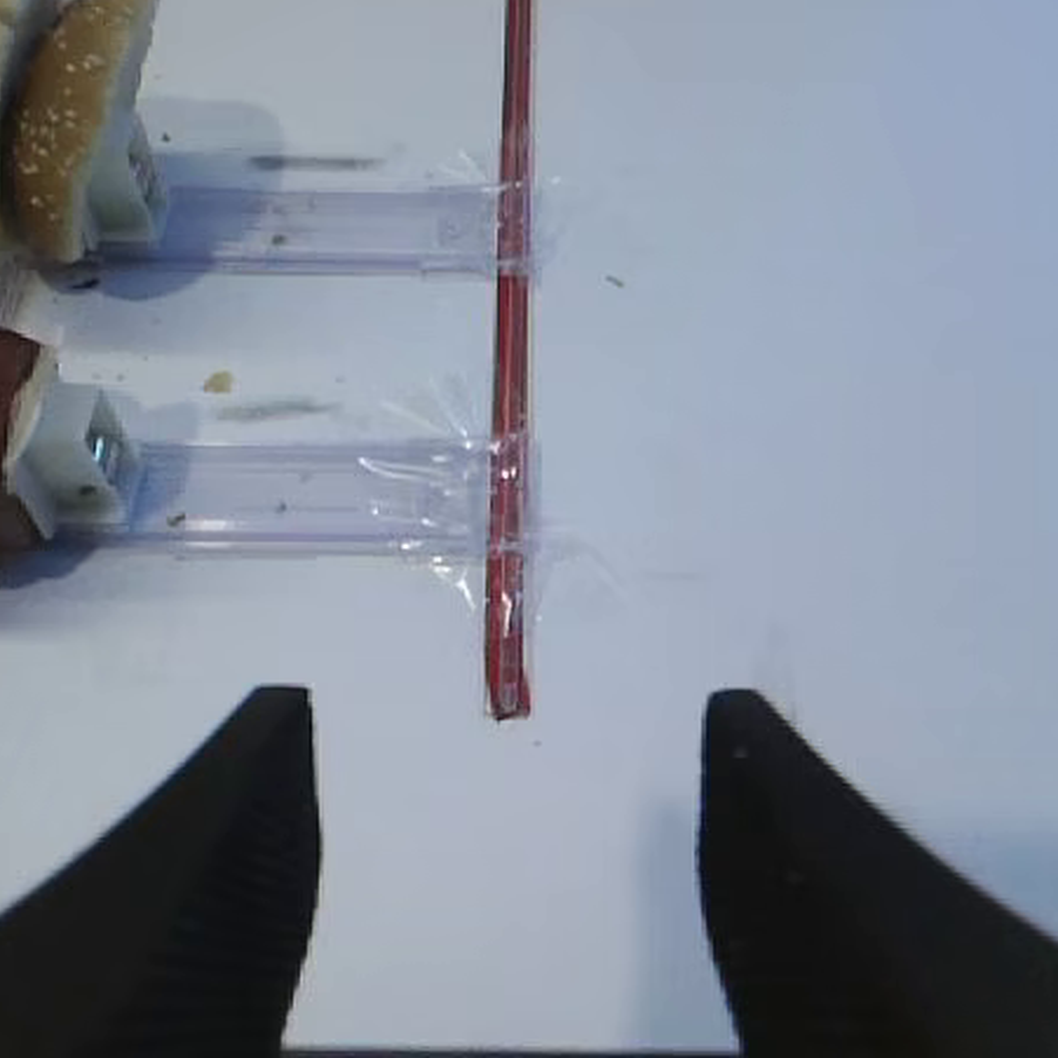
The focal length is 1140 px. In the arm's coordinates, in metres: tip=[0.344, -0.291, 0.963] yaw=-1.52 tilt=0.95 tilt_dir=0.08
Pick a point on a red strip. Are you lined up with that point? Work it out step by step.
Red strip: pixel (512, 331)
Where the gripper would land if it went straight down: (532, 965)
Offset right in the image ≈ -0.004 m
Offset up in the image ≈ 0.189 m
Image right, in the arm's axes = (cos(yaw), sin(yaw)) = (cos(-1.52), sin(-1.52)) = (0.051, -0.999)
Image up, in the arm's axes = (-sin(yaw), cos(yaw)) = (0.999, 0.051)
Move = offset right × image right + offset up × image up = -0.004 × (0.051, -0.999) + 0.189 × (0.999, 0.051) = (0.189, 0.014) m
Goal = tip + move = (0.344, -0.291) + (0.189, 0.014) = (0.533, -0.277) m
Distance to move = √(0.189² + 0.014²) = 0.190 m
Lined up (within 0.02 m)? 0.190 ≥ 0.02, so no
